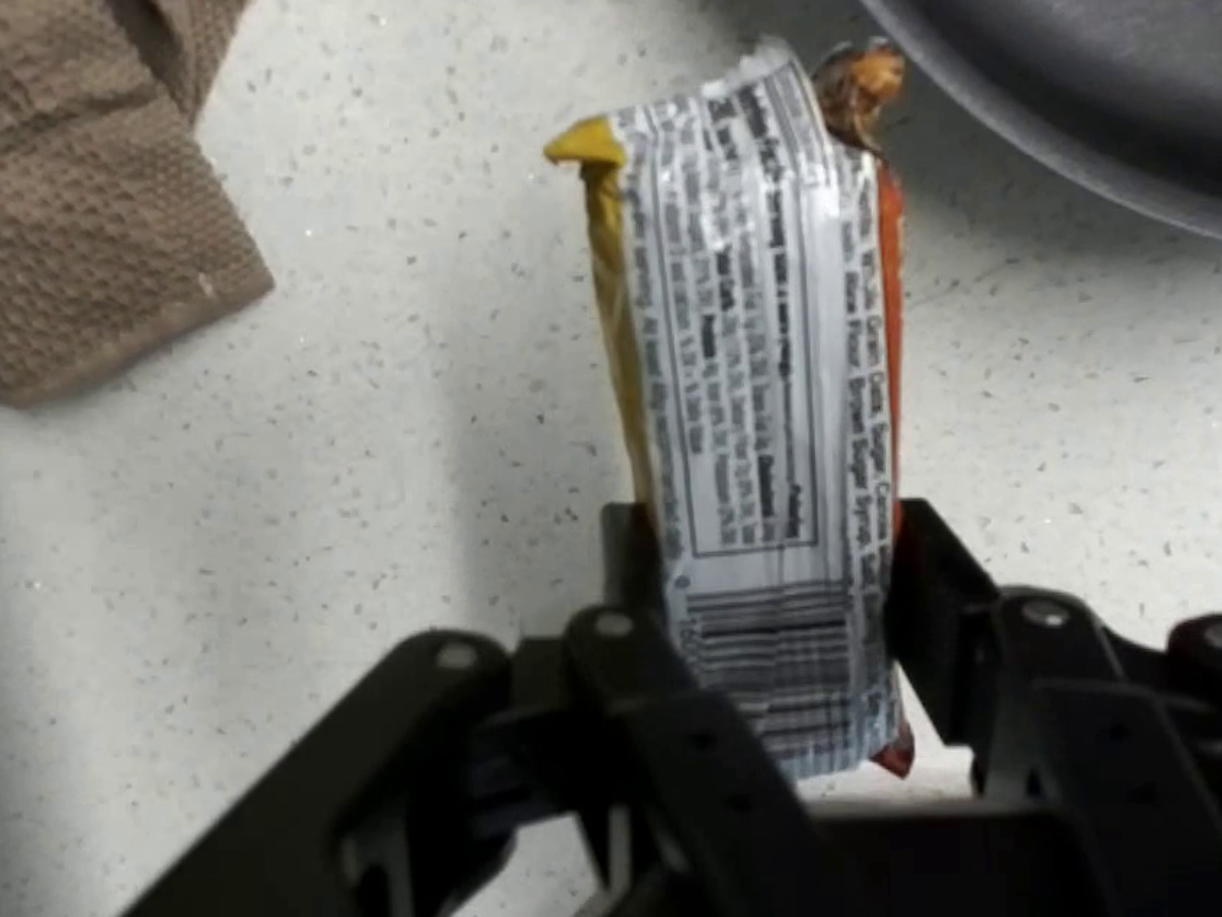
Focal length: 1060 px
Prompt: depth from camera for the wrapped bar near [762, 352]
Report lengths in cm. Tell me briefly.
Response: The distance from the camera to the wrapped bar near [762, 352] is 14.5 centimeters.

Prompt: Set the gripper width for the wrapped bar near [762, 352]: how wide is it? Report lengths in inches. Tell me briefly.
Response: A grasp on the wrapped bar near [762, 352] requires a jaw opening of about 1.5 inches.

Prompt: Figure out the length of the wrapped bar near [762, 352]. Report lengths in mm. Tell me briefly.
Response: The span of the wrapped bar near [762, 352] along its longest direction is 103 millimeters.

